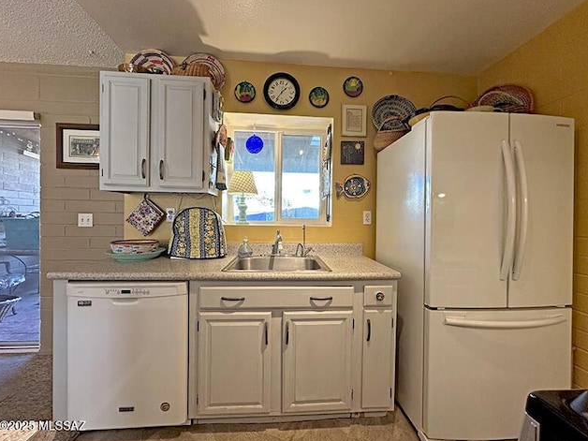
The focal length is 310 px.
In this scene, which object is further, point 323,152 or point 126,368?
point 323,152

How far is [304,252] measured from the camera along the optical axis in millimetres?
2367

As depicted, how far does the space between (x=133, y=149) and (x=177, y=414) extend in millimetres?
1564

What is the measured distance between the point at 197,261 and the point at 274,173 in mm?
1043

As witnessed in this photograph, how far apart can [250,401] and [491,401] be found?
1.26 meters

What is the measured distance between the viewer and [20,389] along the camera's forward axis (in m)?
2.14

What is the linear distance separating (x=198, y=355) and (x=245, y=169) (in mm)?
1517

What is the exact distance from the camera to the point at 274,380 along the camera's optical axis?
1723 millimetres

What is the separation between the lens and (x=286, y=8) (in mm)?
1783

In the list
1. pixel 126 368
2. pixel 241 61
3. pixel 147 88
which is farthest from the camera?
pixel 241 61

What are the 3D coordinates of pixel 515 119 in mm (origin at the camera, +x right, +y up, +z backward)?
(1114, 509, -1576)

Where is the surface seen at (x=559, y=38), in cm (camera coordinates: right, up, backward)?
(154, 105, -182)

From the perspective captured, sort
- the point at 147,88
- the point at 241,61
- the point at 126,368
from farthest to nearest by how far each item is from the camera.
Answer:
the point at 241,61 > the point at 147,88 > the point at 126,368

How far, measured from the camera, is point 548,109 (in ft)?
6.22

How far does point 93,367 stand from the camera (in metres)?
1.61

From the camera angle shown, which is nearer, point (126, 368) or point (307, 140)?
point (126, 368)

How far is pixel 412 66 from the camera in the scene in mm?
2421

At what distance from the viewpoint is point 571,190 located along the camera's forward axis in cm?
162

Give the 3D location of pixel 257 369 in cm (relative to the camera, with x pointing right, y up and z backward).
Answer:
(-20, -81, -170)

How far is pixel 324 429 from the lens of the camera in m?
1.75

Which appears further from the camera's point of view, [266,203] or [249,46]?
[266,203]

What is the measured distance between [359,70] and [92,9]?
1.80 meters

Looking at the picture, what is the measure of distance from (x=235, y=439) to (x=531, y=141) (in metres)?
2.18
